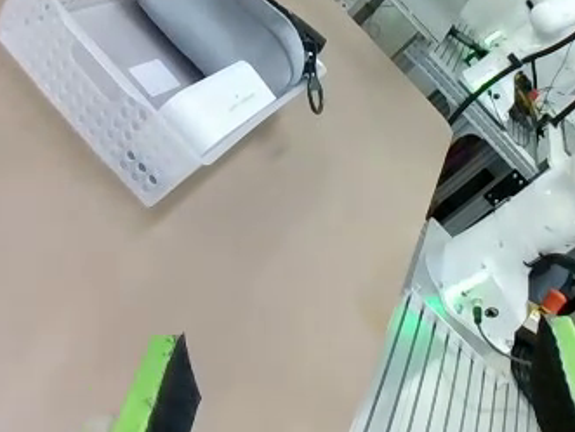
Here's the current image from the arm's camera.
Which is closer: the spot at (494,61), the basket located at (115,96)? The basket located at (115,96)
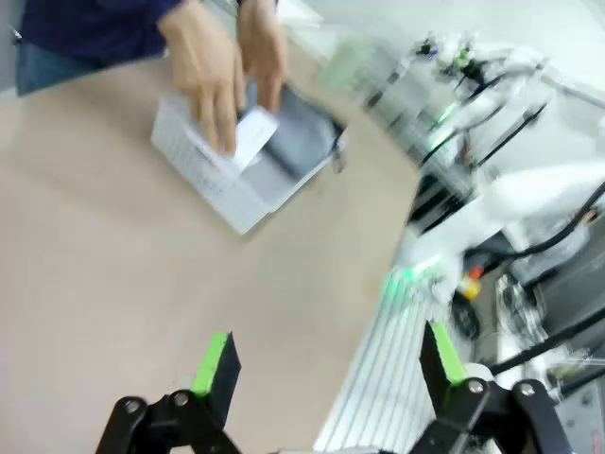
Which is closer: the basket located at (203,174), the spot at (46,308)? The spot at (46,308)
